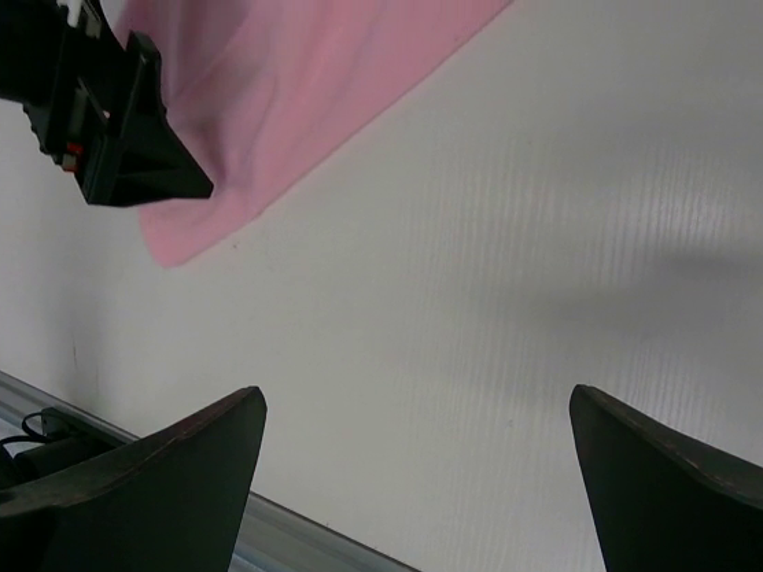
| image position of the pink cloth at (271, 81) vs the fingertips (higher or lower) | Higher |
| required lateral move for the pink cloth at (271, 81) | Left |
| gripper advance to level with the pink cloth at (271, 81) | 279 millimetres |
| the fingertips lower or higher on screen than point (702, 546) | Higher |
